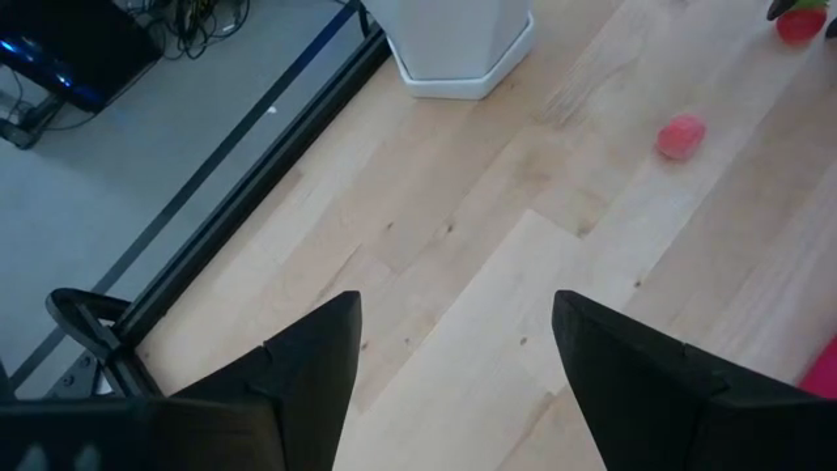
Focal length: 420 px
(1) If you pan a magnifier downward starting at the photo's top edge, which of the pink ball or the red fruit @ (801, 24) does it pass over first?
[A] the red fruit
[B] the pink ball
Solution: [A] the red fruit
(2) The pink ball sits toward which compass direction, east or west, if this photo was taken with the camera level and looking north?
[A] east
[B] west
Solution: [A] east
(3) Annotating this image, I draw a line starting at the gripper and ending at the red fruit @ (801, 24). Does it head left or right?
[A] right
[B] left
Solution: [A] right
